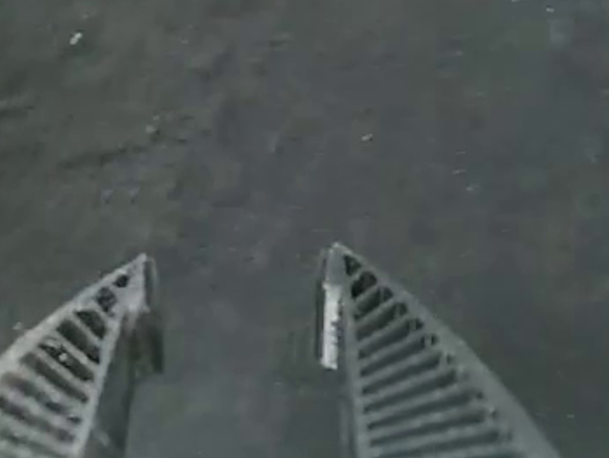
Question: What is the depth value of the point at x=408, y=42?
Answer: 9.1 inches.

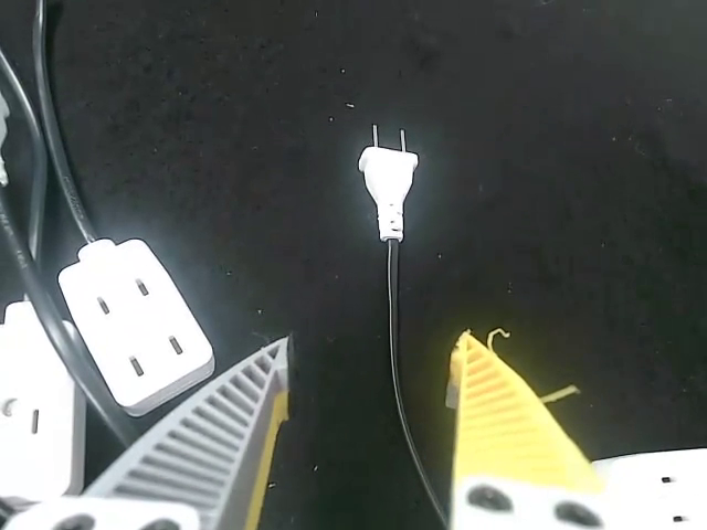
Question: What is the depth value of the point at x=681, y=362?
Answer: 8.7 inches.

